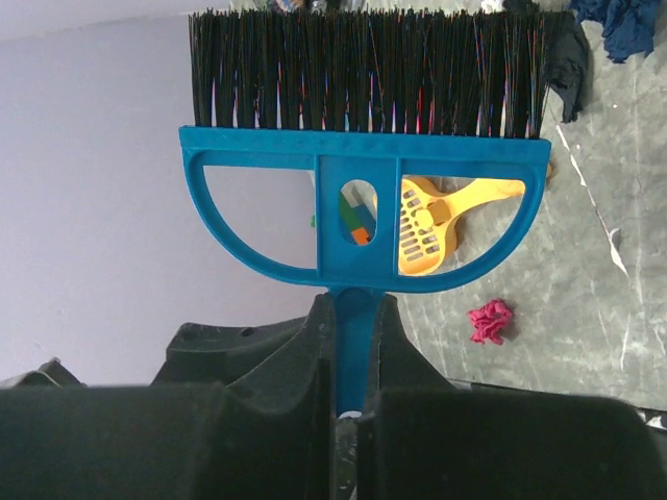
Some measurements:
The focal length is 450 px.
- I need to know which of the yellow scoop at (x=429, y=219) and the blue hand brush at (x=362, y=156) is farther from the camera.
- the yellow scoop
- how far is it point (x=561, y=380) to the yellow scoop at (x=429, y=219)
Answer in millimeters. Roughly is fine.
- around 185 millimetres
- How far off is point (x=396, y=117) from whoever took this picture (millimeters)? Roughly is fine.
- around 120 millimetres
